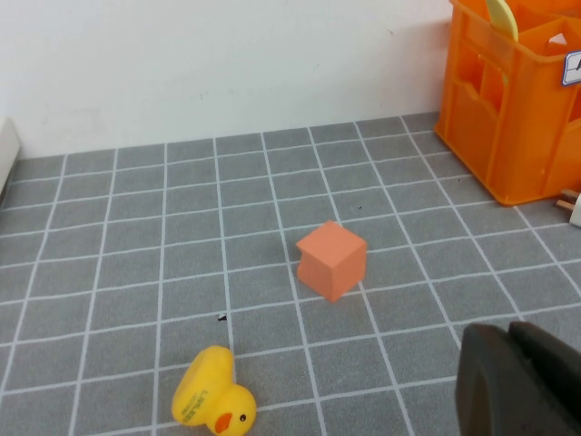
Input: Before I do anything, I need to know how wide the orange cube at (331, 260) is. In centimeters, please.
Output: 5.5 centimetres
